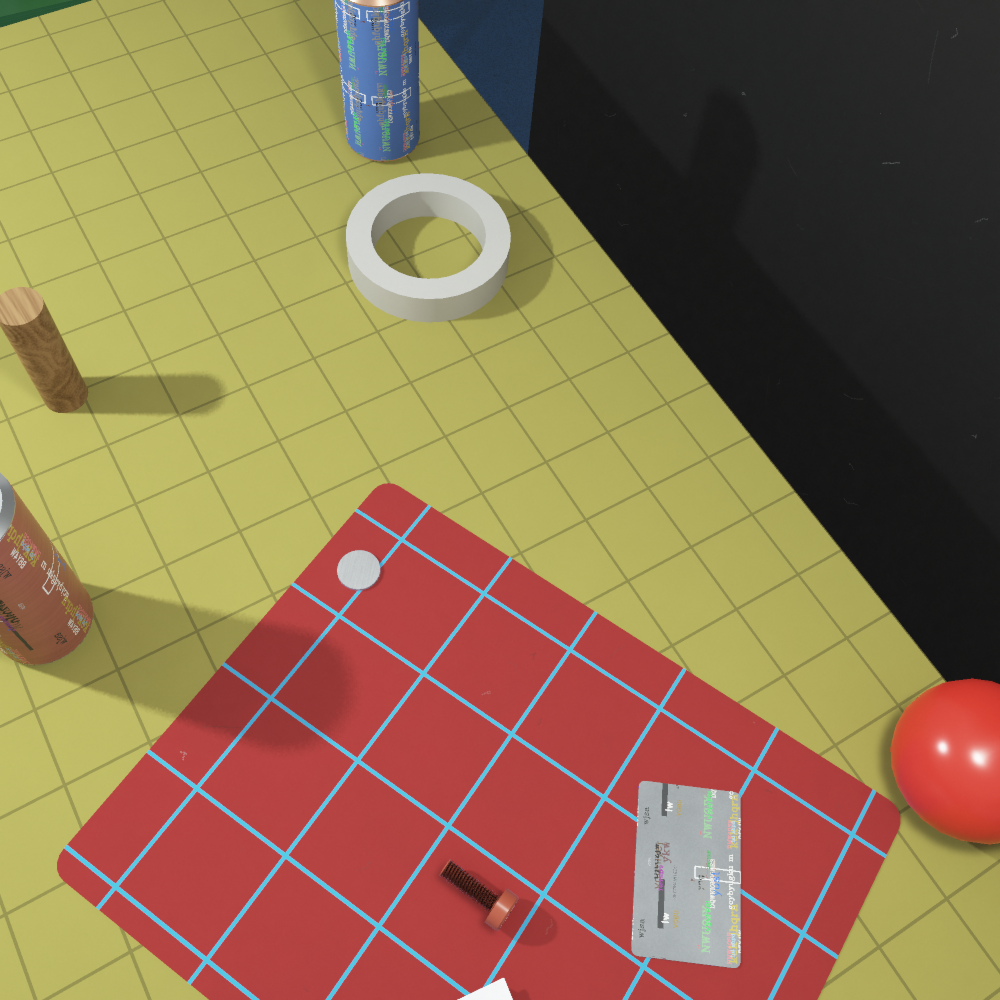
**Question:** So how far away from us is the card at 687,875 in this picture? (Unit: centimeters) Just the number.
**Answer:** 54

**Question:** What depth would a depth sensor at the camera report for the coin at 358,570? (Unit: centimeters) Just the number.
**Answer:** 61

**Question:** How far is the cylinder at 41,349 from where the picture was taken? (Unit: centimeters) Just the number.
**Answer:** 59

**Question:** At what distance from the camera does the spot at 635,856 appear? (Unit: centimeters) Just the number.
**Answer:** 54

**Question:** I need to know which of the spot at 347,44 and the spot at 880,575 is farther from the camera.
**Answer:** spot at 880,575

